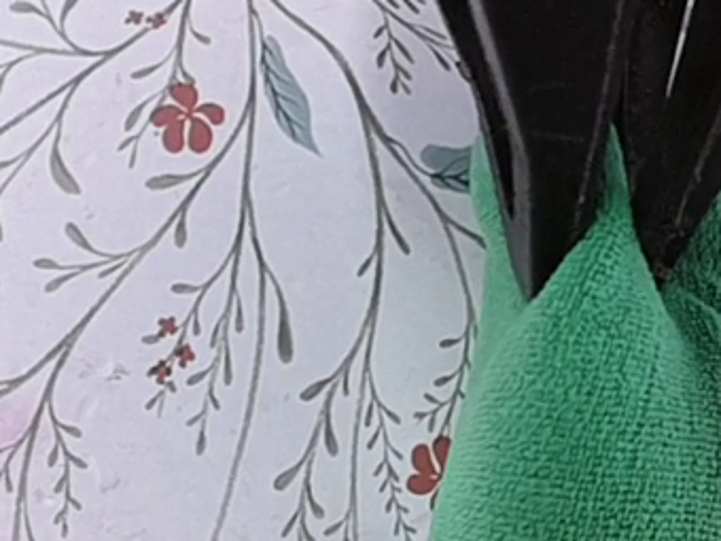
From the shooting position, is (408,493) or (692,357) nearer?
(692,357)

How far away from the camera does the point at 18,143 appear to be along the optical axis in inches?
5.31

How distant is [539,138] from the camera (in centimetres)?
8.5

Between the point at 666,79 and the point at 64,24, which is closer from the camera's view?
the point at 666,79

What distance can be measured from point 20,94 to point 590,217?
0.376 feet

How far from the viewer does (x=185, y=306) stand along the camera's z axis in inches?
5.36

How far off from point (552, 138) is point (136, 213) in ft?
0.281

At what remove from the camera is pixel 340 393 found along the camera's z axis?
140 mm

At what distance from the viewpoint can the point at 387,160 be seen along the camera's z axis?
0.504 feet

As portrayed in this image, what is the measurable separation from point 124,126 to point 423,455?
9.0 centimetres

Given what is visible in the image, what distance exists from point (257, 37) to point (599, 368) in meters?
0.104

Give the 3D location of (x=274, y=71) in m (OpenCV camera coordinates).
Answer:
(-0.019, -0.043, 0.152)

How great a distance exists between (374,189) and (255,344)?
1.61 inches

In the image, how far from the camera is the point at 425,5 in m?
0.166

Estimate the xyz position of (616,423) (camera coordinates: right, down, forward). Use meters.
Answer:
(0.034, 0.021, 0.091)

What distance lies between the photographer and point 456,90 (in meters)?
0.162

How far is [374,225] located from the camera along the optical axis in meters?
0.149

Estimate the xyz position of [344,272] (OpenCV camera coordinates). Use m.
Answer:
(-0.003, 0.000, 0.145)

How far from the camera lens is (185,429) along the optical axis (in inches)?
5.15

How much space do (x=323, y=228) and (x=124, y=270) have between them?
1.60 inches

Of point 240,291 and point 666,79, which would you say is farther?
point 240,291
